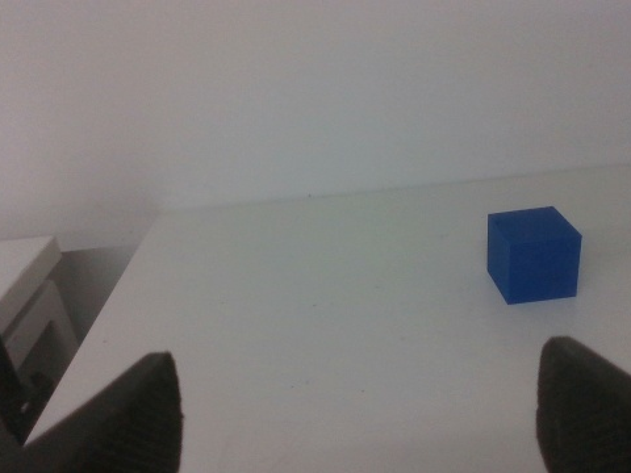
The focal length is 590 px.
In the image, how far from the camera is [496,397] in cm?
35.2

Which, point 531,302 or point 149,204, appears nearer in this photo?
point 531,302

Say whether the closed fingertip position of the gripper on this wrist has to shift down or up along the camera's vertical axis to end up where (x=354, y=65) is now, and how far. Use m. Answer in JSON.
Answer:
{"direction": "up", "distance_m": 0.201}

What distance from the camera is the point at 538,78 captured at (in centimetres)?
58.8

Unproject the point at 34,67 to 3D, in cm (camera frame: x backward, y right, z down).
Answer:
(-59.9, -27.4, -16.5)

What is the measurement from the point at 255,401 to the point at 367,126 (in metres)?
0.335

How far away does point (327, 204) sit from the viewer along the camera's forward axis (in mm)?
640

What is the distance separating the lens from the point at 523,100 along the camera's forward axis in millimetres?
599

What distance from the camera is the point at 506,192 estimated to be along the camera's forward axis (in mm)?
607

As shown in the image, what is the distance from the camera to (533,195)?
59.2 cm

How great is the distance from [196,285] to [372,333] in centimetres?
17.5

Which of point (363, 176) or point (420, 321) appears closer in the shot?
point (420, 321)

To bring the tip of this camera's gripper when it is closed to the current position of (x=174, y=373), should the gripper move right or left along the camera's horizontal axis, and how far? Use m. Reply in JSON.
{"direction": "left", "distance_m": 0.037}

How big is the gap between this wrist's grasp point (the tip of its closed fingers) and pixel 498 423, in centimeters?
24.5

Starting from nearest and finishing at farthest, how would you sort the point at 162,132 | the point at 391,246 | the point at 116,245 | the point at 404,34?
the point at 391,246, the point at 404,34, the point at 162,132, the point at 116,245

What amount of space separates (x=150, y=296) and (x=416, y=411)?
265mm

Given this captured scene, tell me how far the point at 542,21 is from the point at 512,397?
0.383 m

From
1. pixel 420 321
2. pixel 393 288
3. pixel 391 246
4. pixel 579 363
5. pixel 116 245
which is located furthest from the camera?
pixel 116 245

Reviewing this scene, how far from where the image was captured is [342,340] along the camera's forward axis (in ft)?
1.387

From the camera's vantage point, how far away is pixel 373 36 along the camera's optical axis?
0.575 meters

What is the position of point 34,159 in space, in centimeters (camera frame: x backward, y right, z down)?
(-64.4, -29.4, -8.1)

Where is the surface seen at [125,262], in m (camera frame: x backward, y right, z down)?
(-0.700, -0.219, 0.030)

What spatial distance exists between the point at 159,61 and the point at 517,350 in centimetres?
42.8

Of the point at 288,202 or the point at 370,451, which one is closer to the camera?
the point at 370,451

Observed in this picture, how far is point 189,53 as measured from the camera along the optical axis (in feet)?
1.928

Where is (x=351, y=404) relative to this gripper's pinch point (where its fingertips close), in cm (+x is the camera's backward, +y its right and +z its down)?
(-24.6, 1.2, 7.2)

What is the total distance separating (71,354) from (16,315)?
12.0 centimetres
